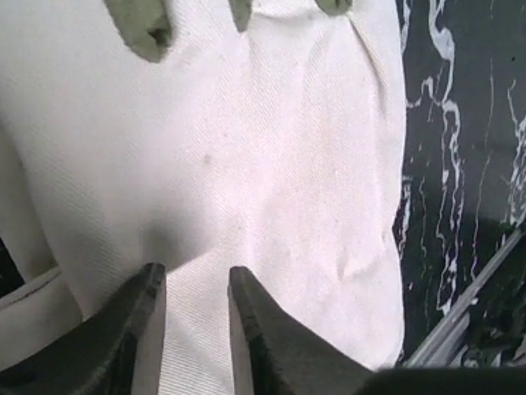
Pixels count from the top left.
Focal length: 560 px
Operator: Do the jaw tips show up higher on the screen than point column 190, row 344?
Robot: Yes.
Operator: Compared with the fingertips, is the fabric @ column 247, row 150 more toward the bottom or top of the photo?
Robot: Top.
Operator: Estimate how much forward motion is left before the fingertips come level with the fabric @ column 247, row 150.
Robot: 0.03 m.
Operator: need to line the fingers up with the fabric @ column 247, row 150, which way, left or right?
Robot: Right.
